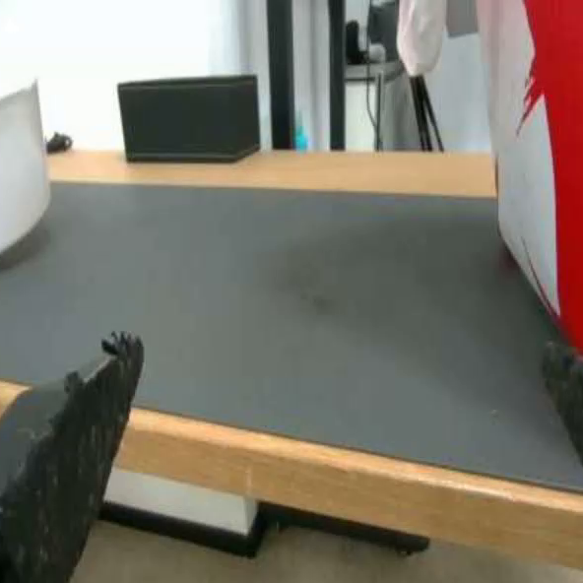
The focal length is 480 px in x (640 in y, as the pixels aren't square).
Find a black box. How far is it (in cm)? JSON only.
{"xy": [177, 119], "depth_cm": 76.2}
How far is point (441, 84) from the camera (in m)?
2.798
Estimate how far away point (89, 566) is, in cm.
124.6
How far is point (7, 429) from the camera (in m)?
0.089
